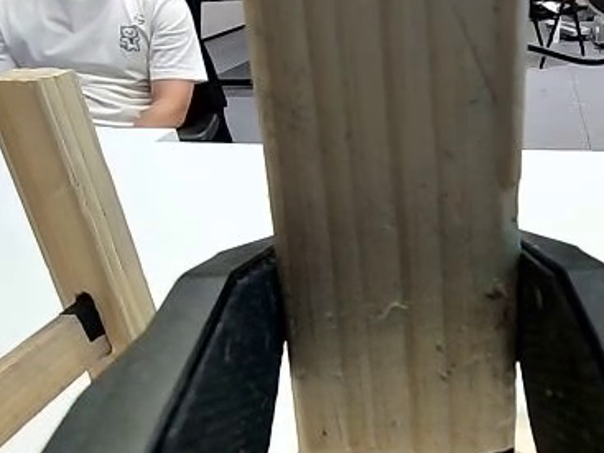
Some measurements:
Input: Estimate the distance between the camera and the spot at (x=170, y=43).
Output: 1.255 meters.
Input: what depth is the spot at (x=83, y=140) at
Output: 0.219 meters.
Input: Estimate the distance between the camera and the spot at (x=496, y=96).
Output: 0.070 meters.
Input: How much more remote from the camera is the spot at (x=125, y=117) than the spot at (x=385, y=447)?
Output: 1.188 meters.
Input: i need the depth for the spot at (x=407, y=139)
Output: 0.075 meters.
